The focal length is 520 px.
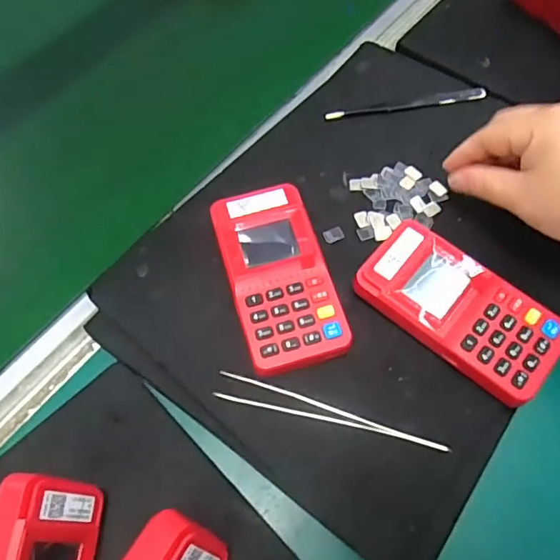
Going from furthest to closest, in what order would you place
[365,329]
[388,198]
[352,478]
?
[388,198] → [365,329] → [352,478]

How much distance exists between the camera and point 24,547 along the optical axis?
0.756 feet

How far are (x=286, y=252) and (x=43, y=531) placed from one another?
19.7cm

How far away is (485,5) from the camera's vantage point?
1.602 feet

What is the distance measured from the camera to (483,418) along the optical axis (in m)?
0.308

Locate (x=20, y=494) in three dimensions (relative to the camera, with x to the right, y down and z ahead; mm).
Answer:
(-118, 98, 237)

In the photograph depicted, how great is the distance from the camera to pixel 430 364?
1.038 feet

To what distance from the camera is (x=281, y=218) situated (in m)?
0.340

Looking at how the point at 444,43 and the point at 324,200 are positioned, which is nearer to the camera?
the point at 324,200

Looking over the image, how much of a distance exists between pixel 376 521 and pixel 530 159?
0.727 ft

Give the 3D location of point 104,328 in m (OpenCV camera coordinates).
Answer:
(-0.115, 0.032, 0.342)

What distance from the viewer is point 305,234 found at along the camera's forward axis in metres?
0.335

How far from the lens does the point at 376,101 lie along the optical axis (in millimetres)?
412

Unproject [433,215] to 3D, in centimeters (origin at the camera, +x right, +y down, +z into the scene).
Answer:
(10.8, -4.5, 36.6)

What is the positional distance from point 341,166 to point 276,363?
16.2cm

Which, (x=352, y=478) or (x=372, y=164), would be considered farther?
(x=372, y=164)

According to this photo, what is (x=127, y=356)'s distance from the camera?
334 millimetres

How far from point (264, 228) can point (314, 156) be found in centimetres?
8.7

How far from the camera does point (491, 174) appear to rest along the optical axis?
0.319 m

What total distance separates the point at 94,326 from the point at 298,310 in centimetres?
13.7

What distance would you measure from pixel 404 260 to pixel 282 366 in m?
0.101

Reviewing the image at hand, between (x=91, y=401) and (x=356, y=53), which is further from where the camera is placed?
(x=356, y=53)

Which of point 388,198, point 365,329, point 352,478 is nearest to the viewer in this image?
point 352,478
